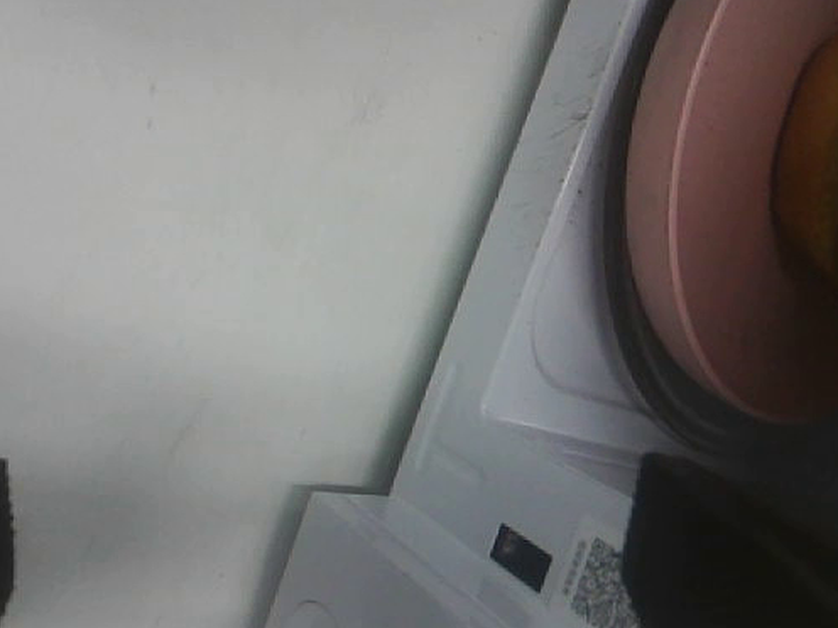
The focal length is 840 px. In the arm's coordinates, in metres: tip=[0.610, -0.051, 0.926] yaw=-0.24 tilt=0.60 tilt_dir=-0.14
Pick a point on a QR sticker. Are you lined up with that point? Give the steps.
QR sticker: pixel (604, 583)
Spot straight below the gripper: (10, 276)
Offset right in the image ≈ 0.093 m
Offset up in the image ≈ -0.056 m
Image right, in the arm's axes = (cos(yaw), sin(yaw)) = (cos(-0.24), sin(-0.24)) = (0.971, -0.238)
Image up, in the arm's axes = (-sin(yaw), cos(yaw)) = (0.238, 0.971)
Move = offset right × image right + offset up × image up = 0.093 × (0.971, -0.238) + (-0.056) × (0.238, 0.971) = (0.077, -0.077) m
Goal = tip + move = (0.610, -0.051) + (0.077, -0.077) = (0.687, -0.128) m
Length of the move = √(0.077² + (-0.077)²) = 0.109 m
Lined up (within 0.02 m)? 0.109 ≥ 0.02, so no
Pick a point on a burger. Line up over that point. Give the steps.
Burger: pixel (825, 129)
Spot straight below the gripper: (10, 276)
Offset right in the image ≈ 0.267 m
Offset up in the image ≈ 0.036 m
Image right, in the arm's axes = (cos(yaw), sin(yaw)) = (cos(-0.24), sin(-0.24)) = (0.971, -0.238)
Image up, in the arm's axes = (-sin(yaw), cos(yaw)) = (0.238, 0.971)
Move = offset right × image right + offset up × image up = 0.267 × (0.971, -0.238) + 0.036 × (0.238, 0.971) = (0.268, -0.029) m
Goal = tip + move = (0.610, -0.051) + (0.268, -0.029) = (0.878, -0.080) m
Length of the move = √(0.268² + (-0.029)²) = 0.270 m
Already lined up (within 0.02 m)? 0.270 ≥ 0.02, so no
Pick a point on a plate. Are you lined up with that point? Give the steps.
Plate: pixel (729, 215)
Spot straight below the gripper: (10, 276)
Offset right in the image ≈ 0.241 m
Offset up in the image ≈ 0.003 m
Image right, in the arm's axes = (cos(yaw), sin(yaw)) = (cos(-0.24), sin(-0.24)) = (0.971, -0.238)
Image up, in the arm's axes = (-sin(yaw), cos(yaw)) = (0.238, 0.971)
Move = offset right × image right + offset up × image up = 0.241 × (0.971, -0.238) + 0.003 × (0.238, 0.971) = (0.235, -0.054) m
Goal = tip + move = (0.610, -0.051) + (0.235, -0.054) = (0.845, -0.105) m
Length of the move = √(0.235² + (-0.054)²) = 0.241 m
Lined up (within 0.02 m)? 0.241 ≥ 0.02, so no
